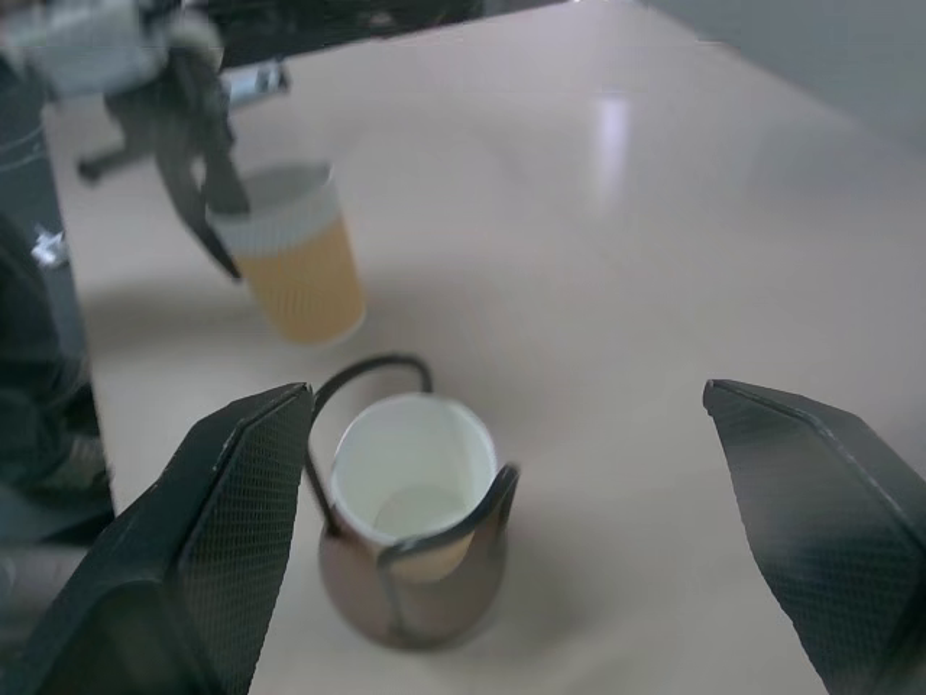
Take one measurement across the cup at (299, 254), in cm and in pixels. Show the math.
Actual size ≈ 6.3 cm
Edge pixels: (240, 270), (349, 242)
Apparent size = √((349 − 240)² + (270 − 242)²) = 113 px
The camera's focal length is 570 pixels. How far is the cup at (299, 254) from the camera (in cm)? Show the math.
Distance = focal length × actual size ÷ apparent size = 570 × 6.3 ÷ 113 = 31.8 cm
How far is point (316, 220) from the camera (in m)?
0.302
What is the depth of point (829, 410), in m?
0.077
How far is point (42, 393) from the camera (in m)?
0.966
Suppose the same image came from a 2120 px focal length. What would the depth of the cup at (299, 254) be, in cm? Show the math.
Distance = focal length × actual size ÷ apparent size = 2120 × 6.3 ÷ 113 = 118.2 cm
